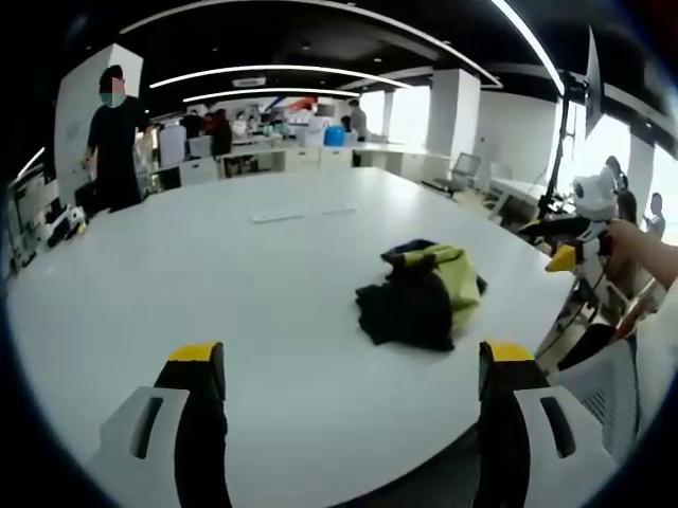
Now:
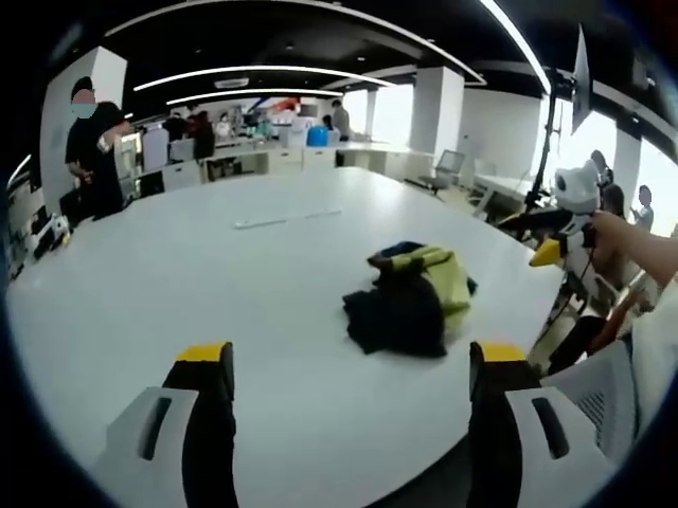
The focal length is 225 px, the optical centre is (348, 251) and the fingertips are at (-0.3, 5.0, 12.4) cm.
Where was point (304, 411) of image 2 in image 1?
[311, 399]
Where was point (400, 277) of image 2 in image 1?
[412, 273]
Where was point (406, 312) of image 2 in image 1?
[416, 306]
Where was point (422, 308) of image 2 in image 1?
[432, 303]
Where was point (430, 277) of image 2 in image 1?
[440, 273]
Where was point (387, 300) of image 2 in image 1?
[400, 295]
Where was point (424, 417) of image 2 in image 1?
[429, 409]
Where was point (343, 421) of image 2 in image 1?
[349, 410]
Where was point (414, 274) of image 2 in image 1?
[426, 270]
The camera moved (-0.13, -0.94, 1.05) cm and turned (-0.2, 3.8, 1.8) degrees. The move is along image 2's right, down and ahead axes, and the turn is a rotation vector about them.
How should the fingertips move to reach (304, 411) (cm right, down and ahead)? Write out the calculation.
Match in image 1: (311, 399)
Lens distortion: too large to triangulate
Depth ≈ 18.5 cm
Right of the camera ≈ -4.5 cm
Down from the camera ≈ 16.4 cm
Offset = (right, down, depth) - fingertips = (-4.5, 16.4, 18.5) - (-0.3, 5.0, 12.4) = (-4.2, 11.4, 6.1) cm
If I closed now, would that point be between the fingertips? no
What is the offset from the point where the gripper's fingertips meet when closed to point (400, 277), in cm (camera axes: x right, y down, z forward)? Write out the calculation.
Match in image 1: (412, 273)
Lens distortion: small
Corrected for the turn = (412, 273) rotated by (0.2, -3.8, -1.8) degrees = (397, 270)
Disparity in y = 270 - 277 = -7 px, too small to triangulate
Depth ≈ 31.7 cm
Right of the camera ≈ 7.5 cm
Down from the camera ≈ 3.8 cm
Offset = (right, down, depth) - fingertips = (7.5, 3.8, 31.7) - (-0.3, 5.0, 12.4) = (7.8, -1.2, 19.3) cm
If I closed now, would that point be between the fingertips? no
